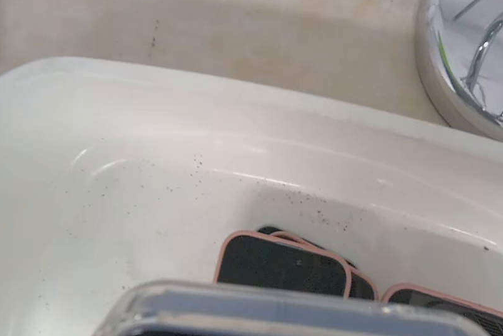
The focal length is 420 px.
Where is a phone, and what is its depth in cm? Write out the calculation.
Pixel: (262, 259)
Endpoints: (219, 255), (348, 269)
Size in the image = √((348 − 219)² + (269 − 255)²) = 130 px
Physical size ≈ 6.9 cm
Depth = focal length × physical size ÷ size in the image = 420 × 6.9 ÷ 130 = 22.3 cm
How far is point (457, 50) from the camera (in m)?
0.245
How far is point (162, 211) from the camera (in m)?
0.265
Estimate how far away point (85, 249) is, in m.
0.263
